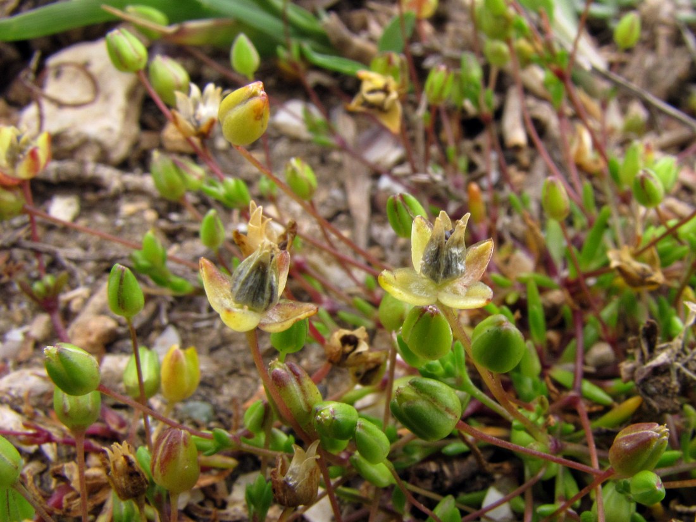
Ranking the withered flower at (441, 267) and the pale stone at (88, 105) by depth, the farther comes out as the pale stone.
The real-world distance between the reddish-purple stalk at (99, 235) and the yellow-green seed capsule at (426, 408) is approximately 0.02 m.
From where the picture was taken, the yellow-green seed capsule at (426, 408) is about 0.04 m away.
Going straight from the pale stone at (88, 105) to the green stem at (140, 381) covers 0.03 m.
